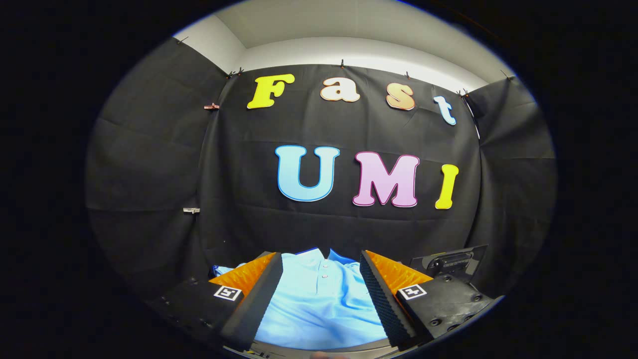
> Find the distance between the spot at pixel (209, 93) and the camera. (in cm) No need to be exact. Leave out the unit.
70
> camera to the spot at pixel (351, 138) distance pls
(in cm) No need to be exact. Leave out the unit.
83
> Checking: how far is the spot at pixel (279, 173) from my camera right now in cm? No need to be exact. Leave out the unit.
83
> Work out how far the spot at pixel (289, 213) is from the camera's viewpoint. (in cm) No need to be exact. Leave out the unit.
83
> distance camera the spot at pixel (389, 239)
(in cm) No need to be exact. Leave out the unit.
80
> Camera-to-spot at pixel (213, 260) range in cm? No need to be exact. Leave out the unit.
77
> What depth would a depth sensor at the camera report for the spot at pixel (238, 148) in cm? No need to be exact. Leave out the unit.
83
